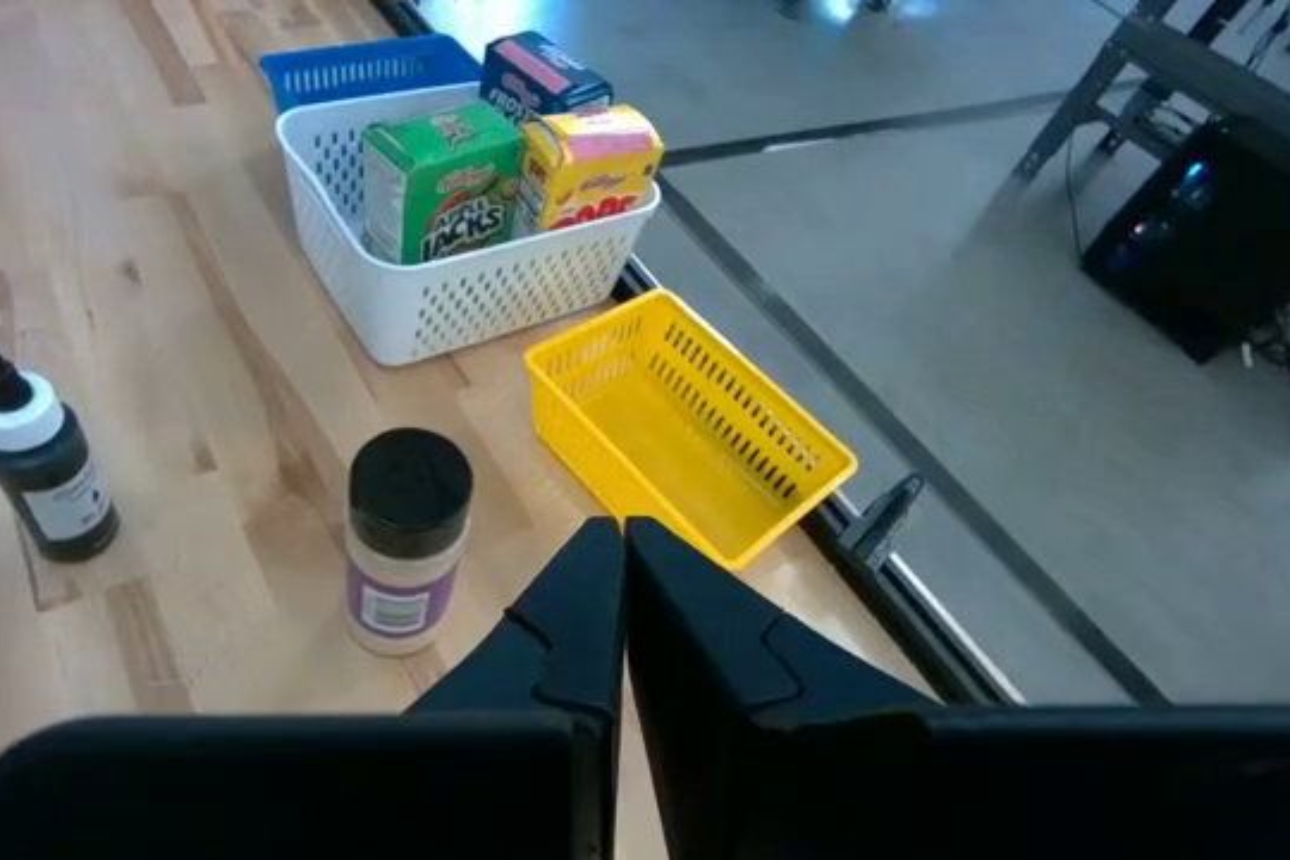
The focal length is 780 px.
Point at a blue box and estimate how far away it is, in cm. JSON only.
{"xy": [538, 82], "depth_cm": 43.5}
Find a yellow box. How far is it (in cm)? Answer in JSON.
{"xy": [593, 146], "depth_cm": 41.2}
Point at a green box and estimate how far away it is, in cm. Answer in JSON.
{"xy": [438, 156], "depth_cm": 37.4}
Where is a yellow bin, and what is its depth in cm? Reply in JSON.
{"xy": [698, 452], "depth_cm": 45.4}
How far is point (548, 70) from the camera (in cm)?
44.1
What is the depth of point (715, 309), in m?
1.827
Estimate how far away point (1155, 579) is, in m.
1.591
